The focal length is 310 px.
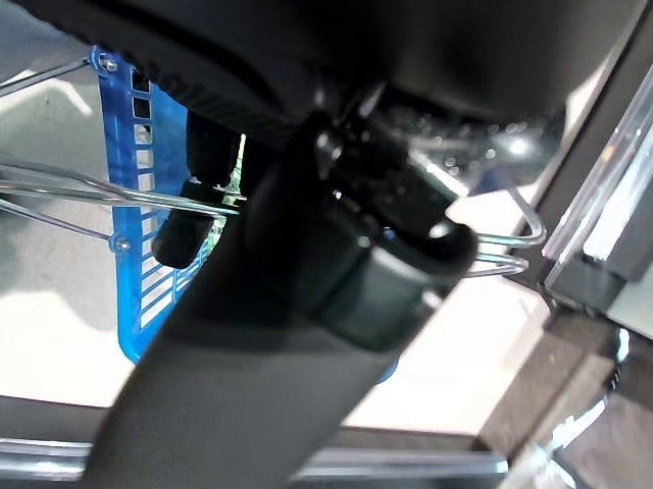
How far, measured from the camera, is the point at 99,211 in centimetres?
50.5

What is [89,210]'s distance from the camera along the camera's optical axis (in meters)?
0.50

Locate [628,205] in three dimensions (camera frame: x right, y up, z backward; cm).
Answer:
(64.8, 12.2, -65.4)

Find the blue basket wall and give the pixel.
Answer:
(128, 154)

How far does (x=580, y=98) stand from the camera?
2.489 feet

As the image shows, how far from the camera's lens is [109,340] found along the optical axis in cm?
58.1

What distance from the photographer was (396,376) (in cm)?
87.0

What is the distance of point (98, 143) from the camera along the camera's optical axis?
473 mm

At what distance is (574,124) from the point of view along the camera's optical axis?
768mm

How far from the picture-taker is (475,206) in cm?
76.4
